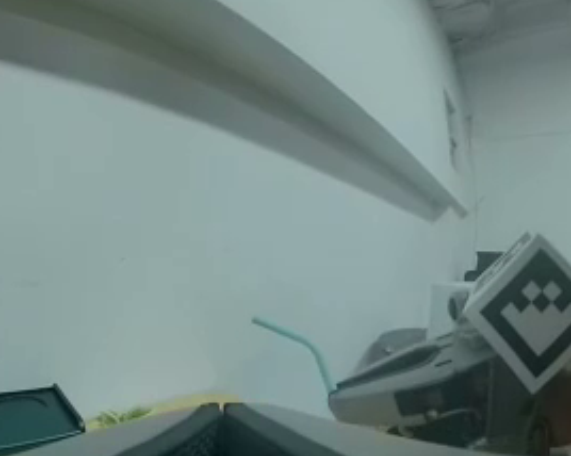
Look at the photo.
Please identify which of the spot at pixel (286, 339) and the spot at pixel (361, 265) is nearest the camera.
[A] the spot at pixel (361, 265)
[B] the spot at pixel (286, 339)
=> B
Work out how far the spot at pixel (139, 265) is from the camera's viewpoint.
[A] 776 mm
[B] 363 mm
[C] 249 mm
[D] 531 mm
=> D
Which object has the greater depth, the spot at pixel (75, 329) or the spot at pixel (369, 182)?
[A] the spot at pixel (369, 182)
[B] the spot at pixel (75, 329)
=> A
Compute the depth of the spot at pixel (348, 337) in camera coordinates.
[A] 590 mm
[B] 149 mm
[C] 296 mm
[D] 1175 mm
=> D
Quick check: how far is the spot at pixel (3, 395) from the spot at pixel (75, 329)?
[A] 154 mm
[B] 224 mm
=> A
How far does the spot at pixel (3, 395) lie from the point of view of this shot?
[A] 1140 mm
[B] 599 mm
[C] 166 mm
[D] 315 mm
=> D
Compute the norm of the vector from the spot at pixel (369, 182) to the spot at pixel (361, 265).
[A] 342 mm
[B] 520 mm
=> A
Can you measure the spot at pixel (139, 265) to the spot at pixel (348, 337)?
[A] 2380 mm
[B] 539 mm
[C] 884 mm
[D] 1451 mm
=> C
